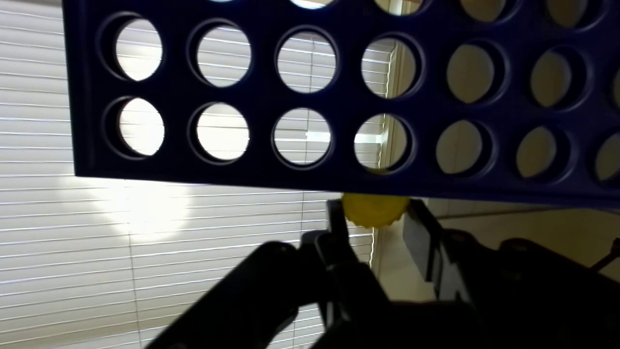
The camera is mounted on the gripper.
range to the spot at pixel (32, 191) - 548 mm.
depth reading for the spot at pixel (55, 93) - 534 mm.
camera-to-spot at pixel (283, 48) distance - 648 mm.
farther item, the spot at pixel (300, 188) vs the spot at pixel (504, 219) - The spot at pixel (504, 219).
range to the spot at pixel (583, 149) - 152 mm.
the spot at pixel (387, 276) depth value - 828 mm.
